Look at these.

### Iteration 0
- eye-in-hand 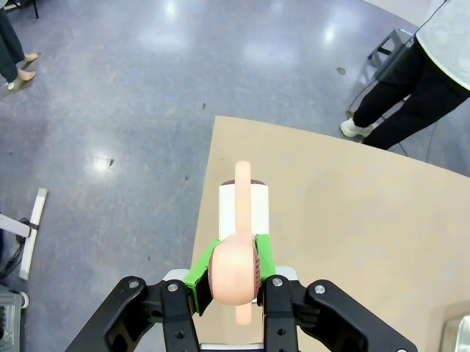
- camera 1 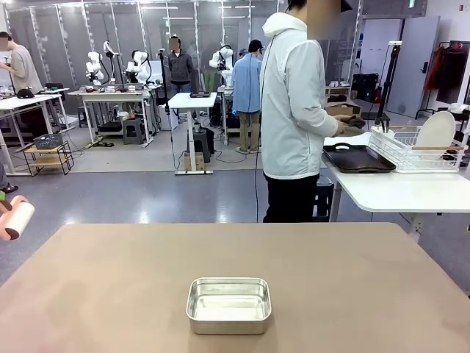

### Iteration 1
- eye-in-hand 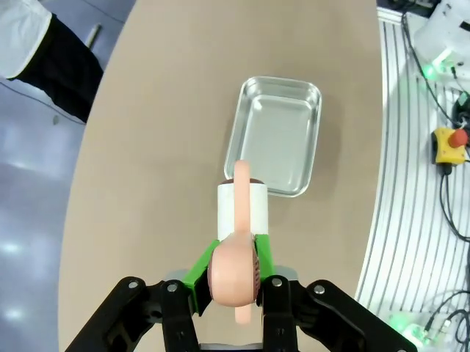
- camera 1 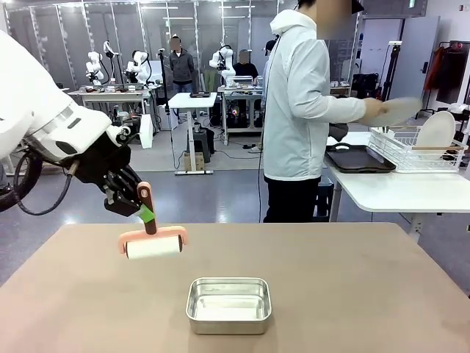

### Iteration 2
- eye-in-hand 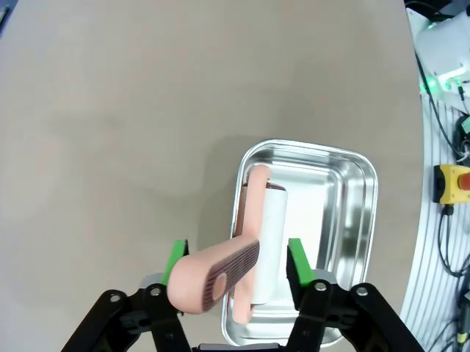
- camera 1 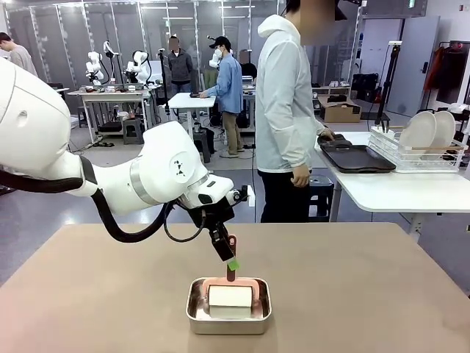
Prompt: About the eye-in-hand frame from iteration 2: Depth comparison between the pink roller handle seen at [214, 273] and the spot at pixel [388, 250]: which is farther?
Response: the spot at pixel [388, 250]

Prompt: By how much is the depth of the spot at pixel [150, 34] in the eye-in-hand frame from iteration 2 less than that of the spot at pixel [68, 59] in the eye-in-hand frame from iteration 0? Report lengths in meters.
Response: 1.3 meters

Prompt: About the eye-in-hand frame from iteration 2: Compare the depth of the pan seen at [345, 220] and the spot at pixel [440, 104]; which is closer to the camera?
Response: the pan seen at [345, 220]

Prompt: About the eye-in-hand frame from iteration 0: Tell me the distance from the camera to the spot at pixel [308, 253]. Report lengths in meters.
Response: 0.4 meters

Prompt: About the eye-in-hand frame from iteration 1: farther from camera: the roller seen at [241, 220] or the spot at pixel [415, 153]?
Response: the spot at pixel [415, 153]

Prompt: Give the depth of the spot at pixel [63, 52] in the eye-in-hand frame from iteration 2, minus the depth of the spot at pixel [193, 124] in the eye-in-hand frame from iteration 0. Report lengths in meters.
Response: -1.2 meters

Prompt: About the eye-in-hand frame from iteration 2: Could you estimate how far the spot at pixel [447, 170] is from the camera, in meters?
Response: 0.4 meters

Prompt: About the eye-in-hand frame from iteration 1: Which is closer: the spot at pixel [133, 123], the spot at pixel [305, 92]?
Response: the spot at pixel [305, 92]

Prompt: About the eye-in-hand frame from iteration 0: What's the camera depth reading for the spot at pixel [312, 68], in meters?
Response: 1.7 meters

